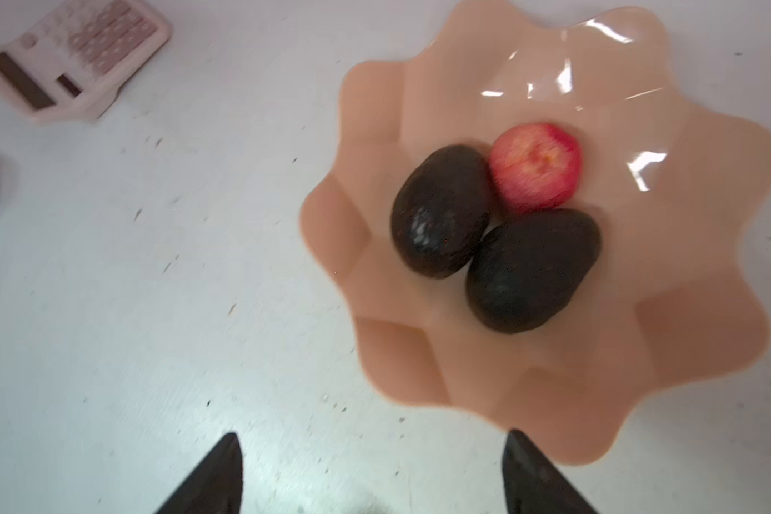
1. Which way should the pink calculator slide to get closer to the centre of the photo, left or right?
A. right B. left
A.
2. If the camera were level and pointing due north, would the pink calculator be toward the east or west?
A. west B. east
A.
